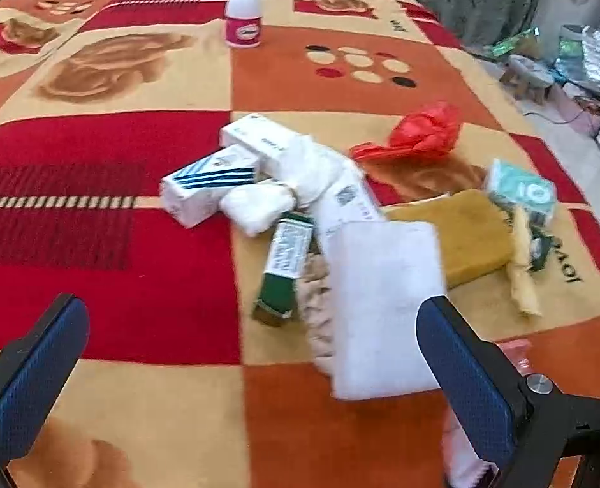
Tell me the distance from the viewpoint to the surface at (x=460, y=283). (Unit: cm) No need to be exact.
about 28 cm

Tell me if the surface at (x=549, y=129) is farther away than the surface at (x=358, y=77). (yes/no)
yes

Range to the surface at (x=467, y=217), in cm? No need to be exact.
about 27 cm

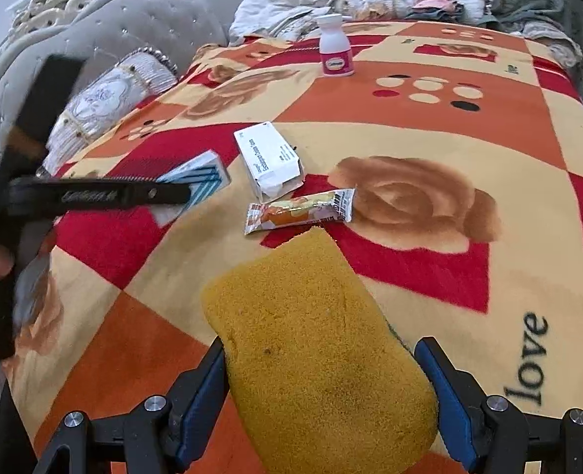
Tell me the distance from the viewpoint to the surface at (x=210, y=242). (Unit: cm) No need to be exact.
about 24 cm

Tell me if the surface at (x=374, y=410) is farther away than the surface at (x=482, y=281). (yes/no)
no

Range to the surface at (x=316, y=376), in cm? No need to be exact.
about 9 cm

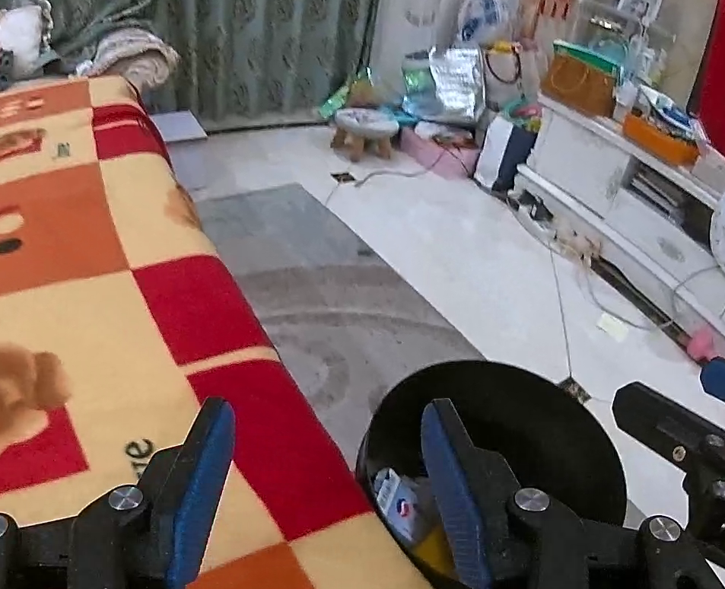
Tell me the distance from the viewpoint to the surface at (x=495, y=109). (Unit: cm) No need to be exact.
about 191 cm

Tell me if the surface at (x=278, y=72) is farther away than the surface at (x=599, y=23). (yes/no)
yes

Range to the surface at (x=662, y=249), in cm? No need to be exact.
about 132 cm

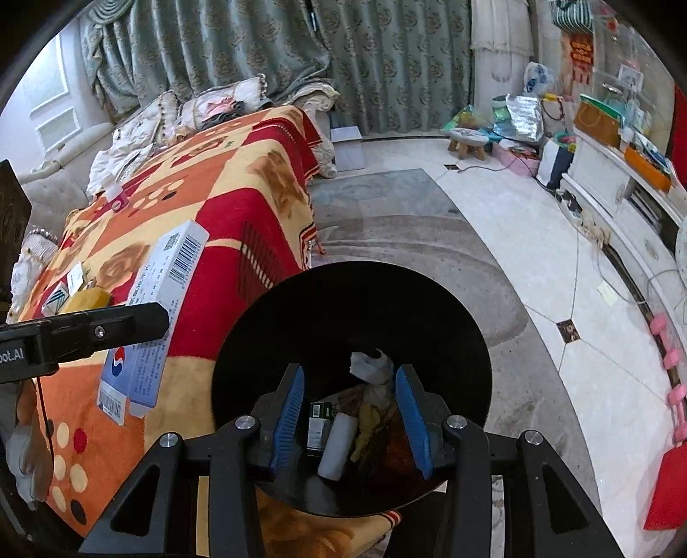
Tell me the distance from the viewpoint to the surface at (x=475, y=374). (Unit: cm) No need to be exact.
about 17 cm

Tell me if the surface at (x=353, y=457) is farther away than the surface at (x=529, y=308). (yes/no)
no

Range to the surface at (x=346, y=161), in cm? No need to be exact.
about 132 cm

